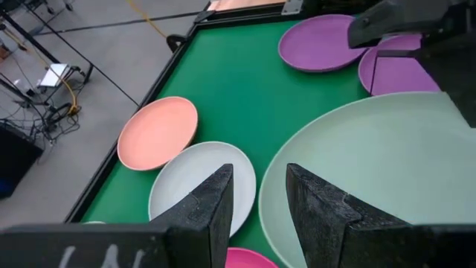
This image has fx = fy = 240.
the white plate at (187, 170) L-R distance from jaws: left by 11 centimeters
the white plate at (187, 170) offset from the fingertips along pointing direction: 31 centimeters
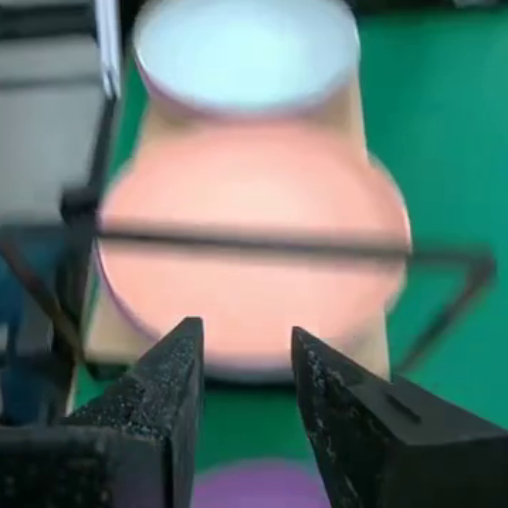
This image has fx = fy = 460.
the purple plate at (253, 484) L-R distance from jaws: right by 2 centimeters
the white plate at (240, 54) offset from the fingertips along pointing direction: 34 centimeters
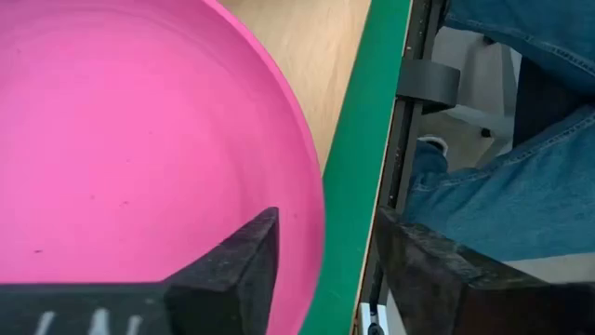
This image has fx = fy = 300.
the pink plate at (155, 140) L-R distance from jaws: left by 8 centimeters
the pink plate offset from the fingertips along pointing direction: 4 centimeters
